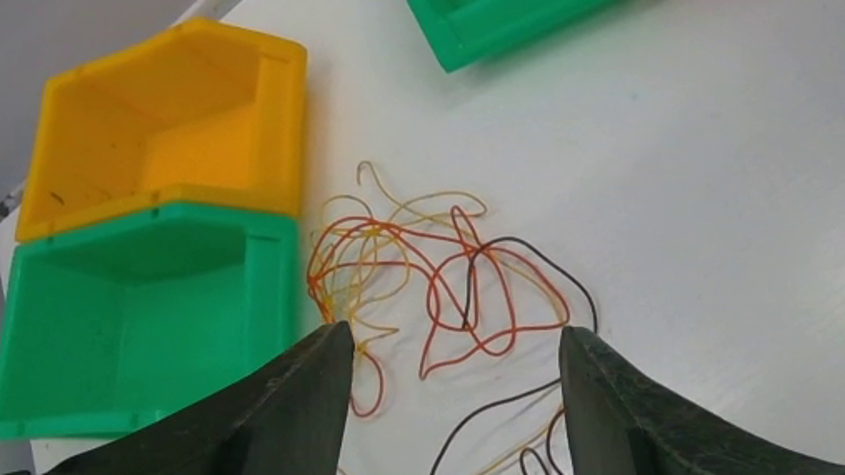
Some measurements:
Input: The green bin at (125,332) - right of the hand or not? True or false?
Output: False.
